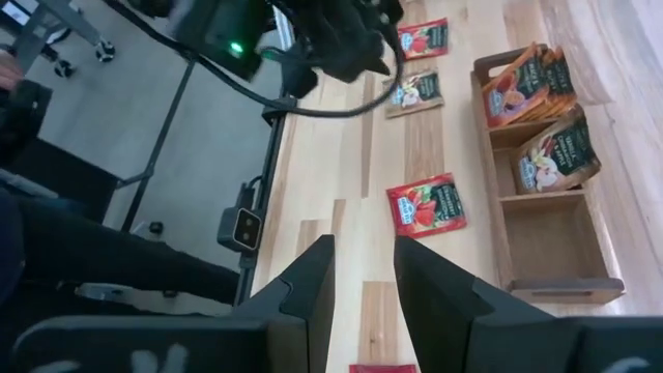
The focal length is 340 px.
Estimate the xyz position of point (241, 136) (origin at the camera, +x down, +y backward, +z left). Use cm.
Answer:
(-29.3, -188.2, 50.6)

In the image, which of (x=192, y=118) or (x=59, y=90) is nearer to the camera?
(x=192, y=118)

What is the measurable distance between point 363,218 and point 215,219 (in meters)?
1.423

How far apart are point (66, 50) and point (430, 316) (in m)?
4.841

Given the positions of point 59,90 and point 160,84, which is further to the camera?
point 59,90

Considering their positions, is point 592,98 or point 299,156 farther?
point 299,156

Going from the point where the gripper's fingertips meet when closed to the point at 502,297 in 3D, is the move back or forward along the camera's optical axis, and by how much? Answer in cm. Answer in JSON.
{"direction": "back", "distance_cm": 4.4}

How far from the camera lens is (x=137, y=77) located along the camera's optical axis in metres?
2.713

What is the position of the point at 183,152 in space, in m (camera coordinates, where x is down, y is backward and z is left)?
(-0.215, -2.019, 0.894)

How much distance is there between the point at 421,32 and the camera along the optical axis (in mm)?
491

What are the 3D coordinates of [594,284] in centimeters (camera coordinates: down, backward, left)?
(6.7, -23.4, -18.4)

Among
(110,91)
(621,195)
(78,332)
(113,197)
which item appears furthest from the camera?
(110,91)

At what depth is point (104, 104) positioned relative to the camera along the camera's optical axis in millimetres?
2725

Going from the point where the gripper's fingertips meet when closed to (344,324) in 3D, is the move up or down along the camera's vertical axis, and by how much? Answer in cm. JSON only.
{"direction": "down", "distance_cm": 12.3}

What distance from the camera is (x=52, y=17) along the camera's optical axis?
3120 mm

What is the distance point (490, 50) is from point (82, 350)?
1.653ft

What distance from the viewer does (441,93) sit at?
0.435 m

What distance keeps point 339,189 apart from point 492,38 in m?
0.286

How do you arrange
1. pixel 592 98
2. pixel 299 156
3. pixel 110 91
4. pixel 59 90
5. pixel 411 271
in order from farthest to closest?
pixel 59 90 > pixel 110 91 > pixel 299 156 > pixel 592 98 > pixel 411 271

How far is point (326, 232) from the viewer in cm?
40.6

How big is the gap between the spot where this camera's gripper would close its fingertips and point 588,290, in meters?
0.223

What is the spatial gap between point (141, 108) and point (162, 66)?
0.414 meters

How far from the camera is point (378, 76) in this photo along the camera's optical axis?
0.492 meters

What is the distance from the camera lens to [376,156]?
1.407ft

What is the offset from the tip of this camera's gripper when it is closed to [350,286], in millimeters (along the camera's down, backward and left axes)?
(88, -256, -9)

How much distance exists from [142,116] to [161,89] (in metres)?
0.250

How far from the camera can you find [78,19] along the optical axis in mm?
2938
